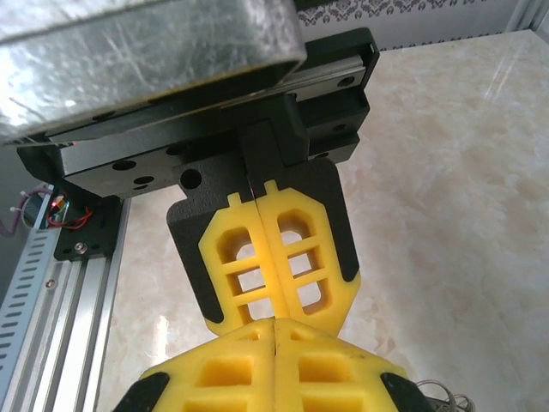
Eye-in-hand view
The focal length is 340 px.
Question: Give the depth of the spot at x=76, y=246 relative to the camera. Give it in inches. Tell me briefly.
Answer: In this image, the depth of the spot at x=76, y=246 is roughly 15.6 in.

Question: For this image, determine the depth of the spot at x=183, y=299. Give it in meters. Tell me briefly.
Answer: Measured from the camera, the spot at x=183, y=299 is 0.361 m away.

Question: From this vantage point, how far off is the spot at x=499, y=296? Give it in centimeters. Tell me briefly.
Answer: The estimated depth of the spot at x=499, y=296 from the camera is 33.5 cm.

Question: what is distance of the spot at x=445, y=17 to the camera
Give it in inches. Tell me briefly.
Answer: The spot at x=445, y=17 appears at a camera distance of 25.2 in.

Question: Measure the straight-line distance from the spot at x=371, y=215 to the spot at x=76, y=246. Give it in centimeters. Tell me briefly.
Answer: Going straight from the spot at x=371, y=215 to the spot at x=76, y=246 covers 35.3 cm.

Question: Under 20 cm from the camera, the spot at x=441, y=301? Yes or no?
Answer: no

